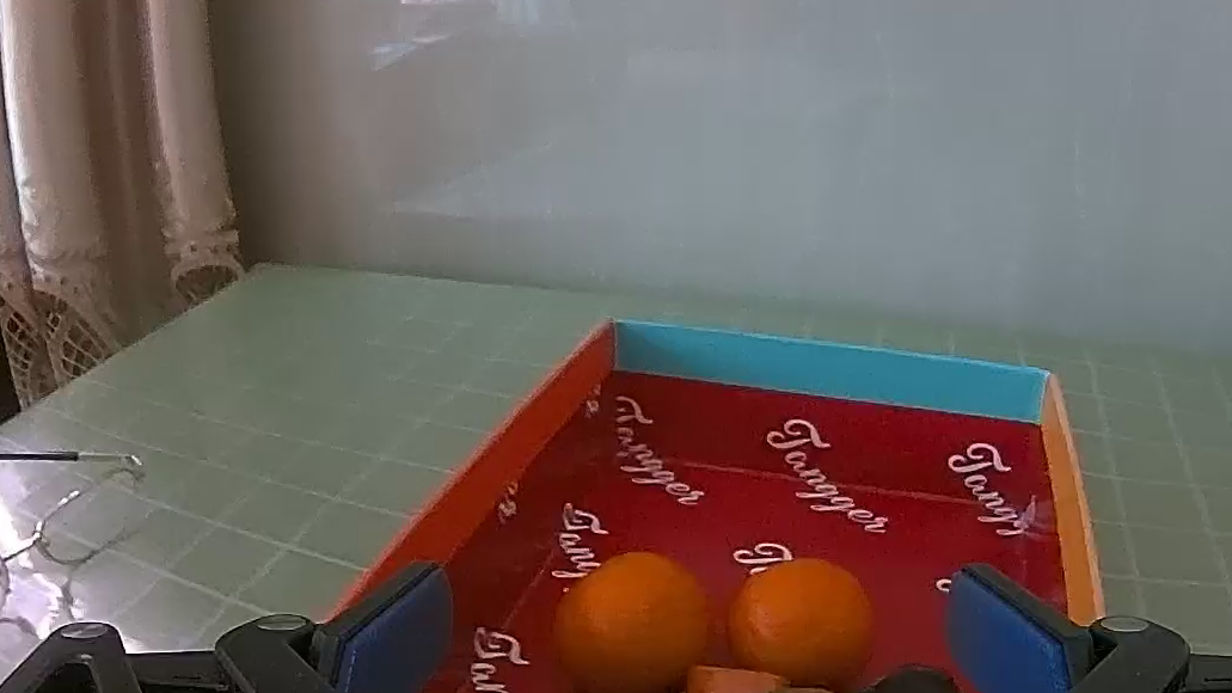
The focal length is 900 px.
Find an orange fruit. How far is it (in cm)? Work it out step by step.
Pixel: (632, 627)
Endpoints: (555, 626), (709, 626)
Size in the image = 709 − 555 = 154 px
True size ≈ 4.0 cm
Depth = focal length × true size / size in the image = 900 × 4.0 / 154 = 23.4 cm
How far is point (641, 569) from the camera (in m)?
0.23
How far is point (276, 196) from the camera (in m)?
0.62
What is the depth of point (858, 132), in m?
0.49
